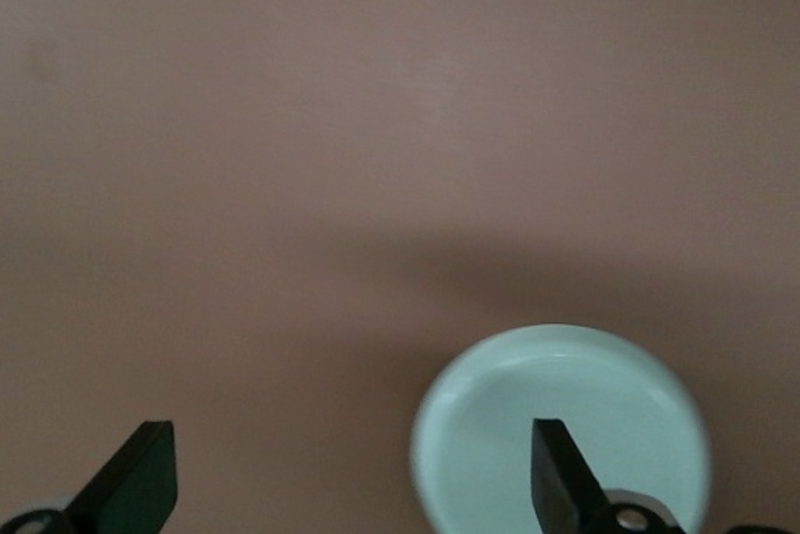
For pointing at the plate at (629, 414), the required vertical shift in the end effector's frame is down.
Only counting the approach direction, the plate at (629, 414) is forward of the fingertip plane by 19.3cm.
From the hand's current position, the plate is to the right.
